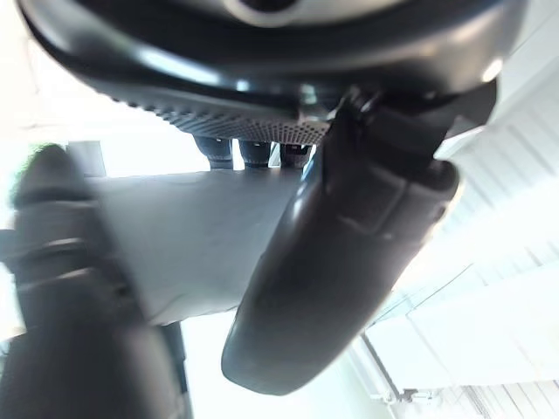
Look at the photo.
Quick one: depth of the spot at pixel (x=362, y=319)? -> roughly 6.5 centimeters
Depth to the spot at pixel (x=231, y=188), please. -> roughly 10.0 centimeters
In this picture, how far from the camera is the spot at pixel (x=486, y=89)? -> roughly 5.1 centimeters
Depth to the spot at pixel (x=146, y=205), please. -> roughly 8.6 centimeters
camera to the spot at pixel (x=50, y=207) distance pls -> roughly 7.2 centimeters
